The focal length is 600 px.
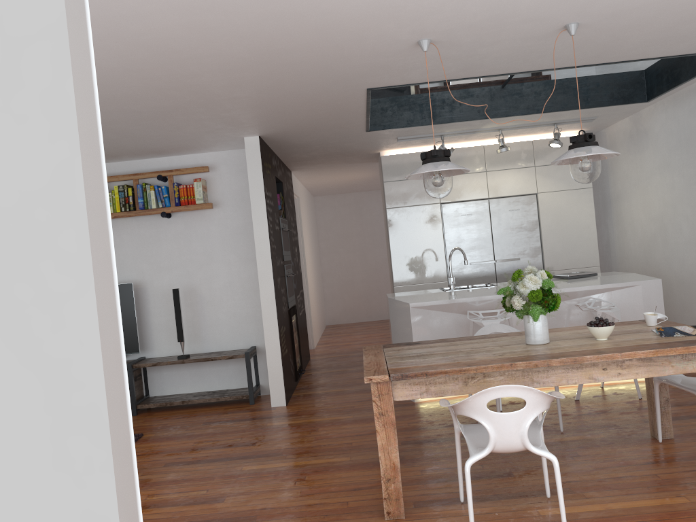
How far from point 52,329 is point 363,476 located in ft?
9.36

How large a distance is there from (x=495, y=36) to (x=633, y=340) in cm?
186

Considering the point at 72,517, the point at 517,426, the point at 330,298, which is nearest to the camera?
the point at 72,517

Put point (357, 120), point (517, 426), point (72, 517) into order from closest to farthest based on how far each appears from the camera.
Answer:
point (72, 517)
point (517, 426)
point (357, 120)

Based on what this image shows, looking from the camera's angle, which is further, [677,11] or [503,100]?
[503,100]

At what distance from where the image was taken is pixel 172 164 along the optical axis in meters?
6.12

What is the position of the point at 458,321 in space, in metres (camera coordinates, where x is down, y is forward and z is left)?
(0.52, 5.19, -0.95)

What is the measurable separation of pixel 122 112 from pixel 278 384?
2.72 meters

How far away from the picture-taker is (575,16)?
328cm

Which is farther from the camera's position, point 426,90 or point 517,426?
point 426,90

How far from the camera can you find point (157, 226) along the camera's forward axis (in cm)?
613

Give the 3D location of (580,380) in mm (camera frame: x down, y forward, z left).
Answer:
(592, 2992, -1152)

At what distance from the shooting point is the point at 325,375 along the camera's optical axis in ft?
22.4

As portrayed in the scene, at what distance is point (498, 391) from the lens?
8.62 feet

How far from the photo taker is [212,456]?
4310 mm

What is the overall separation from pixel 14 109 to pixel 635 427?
411 cm

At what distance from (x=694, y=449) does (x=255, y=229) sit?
379cm

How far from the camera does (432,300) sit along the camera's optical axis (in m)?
5.15

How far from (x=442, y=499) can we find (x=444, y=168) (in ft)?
5.78

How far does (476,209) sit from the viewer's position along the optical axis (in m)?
7.02

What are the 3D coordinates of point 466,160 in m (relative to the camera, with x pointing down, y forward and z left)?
(-1.17, 7.01, -1.38)

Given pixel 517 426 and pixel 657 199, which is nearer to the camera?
pixel 517 426

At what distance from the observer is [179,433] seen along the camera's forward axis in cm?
501
